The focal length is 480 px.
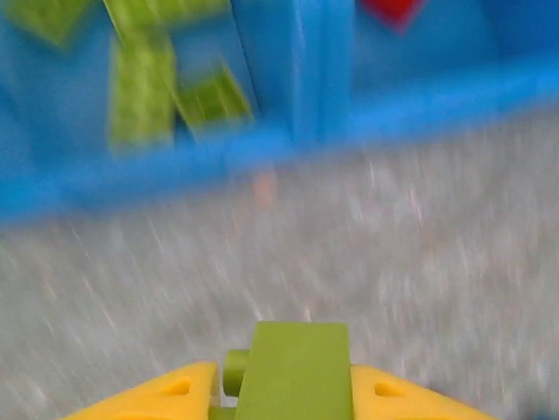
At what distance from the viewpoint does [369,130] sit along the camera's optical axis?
220 mm

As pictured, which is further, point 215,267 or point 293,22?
point 215,267

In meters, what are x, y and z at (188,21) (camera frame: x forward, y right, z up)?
(0.270, -0.051, 0.106)

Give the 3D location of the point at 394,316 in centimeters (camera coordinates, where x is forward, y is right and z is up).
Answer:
(26.3, 6.3, -5.9)

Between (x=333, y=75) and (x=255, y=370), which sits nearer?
(x=255, y=370)

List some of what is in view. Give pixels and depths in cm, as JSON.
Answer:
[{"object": "part-filled bin", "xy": [134, 170], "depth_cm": 20.2}]

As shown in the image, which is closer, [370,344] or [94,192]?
[94,192]

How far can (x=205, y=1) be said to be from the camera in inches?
10.33

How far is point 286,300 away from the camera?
0.844ft

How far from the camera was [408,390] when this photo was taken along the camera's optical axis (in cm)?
7.9

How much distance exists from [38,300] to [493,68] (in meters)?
0.290

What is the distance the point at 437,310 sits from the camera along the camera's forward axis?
267mm

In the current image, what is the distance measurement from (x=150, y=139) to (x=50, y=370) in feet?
0.416

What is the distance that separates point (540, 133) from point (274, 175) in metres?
0.166

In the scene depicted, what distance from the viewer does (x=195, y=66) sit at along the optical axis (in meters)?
0.268

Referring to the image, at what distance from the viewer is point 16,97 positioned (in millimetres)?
253

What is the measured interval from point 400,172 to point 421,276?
60mm

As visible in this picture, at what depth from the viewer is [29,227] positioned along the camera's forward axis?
247mm
